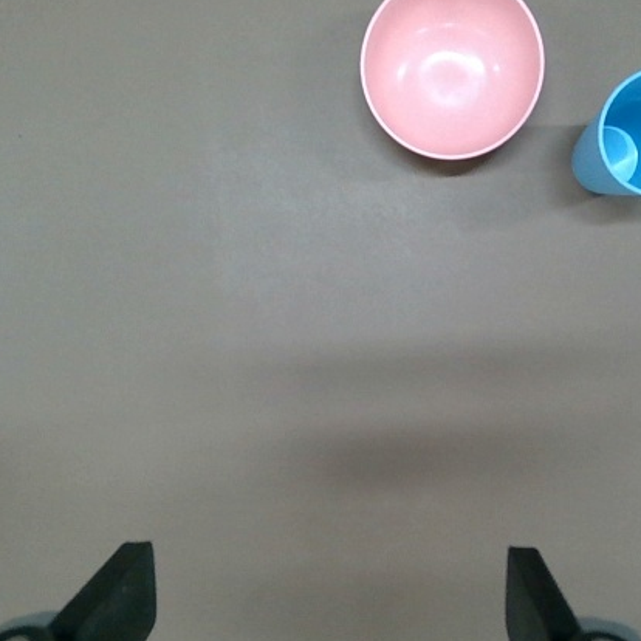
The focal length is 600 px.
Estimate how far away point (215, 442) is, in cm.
53.4
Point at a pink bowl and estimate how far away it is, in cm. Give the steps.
Pixel: (452, 51)
Endpoints: (361, 63), (544, 63)
Size in the image = 544 − 361 = 183 px
True size ≈ 13.6 cm
Distance = focal length × true size / size in the image = 600 × 13.6 / 183 = 44.6 cm
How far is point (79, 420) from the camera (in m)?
0.534
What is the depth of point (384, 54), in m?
0.462
